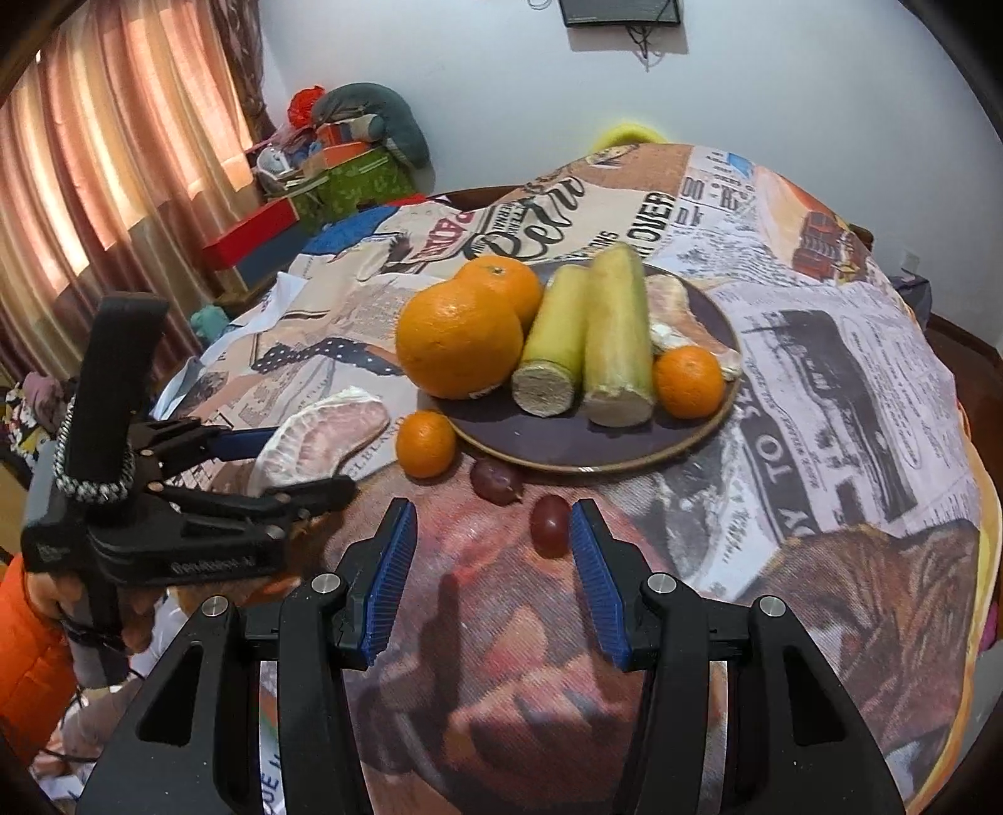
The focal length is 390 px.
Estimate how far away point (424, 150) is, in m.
1.375
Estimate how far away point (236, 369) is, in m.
0.337
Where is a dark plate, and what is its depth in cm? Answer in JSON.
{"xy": [565, 442], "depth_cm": 19.4}
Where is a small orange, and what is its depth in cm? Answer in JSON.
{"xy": [426, 437], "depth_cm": 18.3}
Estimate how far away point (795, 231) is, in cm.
33.8
